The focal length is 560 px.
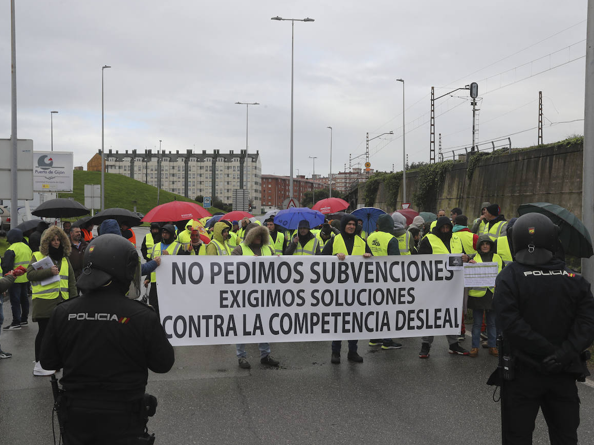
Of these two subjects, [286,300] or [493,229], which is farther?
[493,229]

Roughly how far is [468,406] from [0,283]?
5007 mm

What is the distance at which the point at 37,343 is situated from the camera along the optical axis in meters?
3.86

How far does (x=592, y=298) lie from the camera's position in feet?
11.6

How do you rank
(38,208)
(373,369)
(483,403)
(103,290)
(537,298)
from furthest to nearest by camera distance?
(38,208) → (373,369) → (483,403) → (537,298) → (103,290)

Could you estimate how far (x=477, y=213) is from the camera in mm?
34578

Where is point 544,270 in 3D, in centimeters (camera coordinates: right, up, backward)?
(156, -30, -356)

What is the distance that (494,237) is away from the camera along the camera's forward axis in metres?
8.94

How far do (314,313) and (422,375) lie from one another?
152 centimetres

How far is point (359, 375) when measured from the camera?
269 inches

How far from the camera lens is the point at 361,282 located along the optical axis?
24.2 ft

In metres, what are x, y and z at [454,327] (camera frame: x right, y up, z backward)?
(2.13, -1.42, -7.60)

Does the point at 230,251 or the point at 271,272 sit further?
the point at 230,251

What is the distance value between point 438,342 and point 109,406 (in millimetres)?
6757

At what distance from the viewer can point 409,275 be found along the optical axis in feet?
24.5

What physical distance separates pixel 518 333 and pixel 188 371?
4703 mm

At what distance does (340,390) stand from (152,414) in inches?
141

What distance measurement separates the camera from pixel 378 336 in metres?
7.36

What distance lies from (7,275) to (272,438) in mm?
3421

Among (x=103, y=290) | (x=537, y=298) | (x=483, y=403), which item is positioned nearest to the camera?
(x=103, y=290)

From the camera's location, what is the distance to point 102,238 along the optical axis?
9.87 ft

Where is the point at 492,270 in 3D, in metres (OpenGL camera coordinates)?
(2.69, -0.66, -7.73)
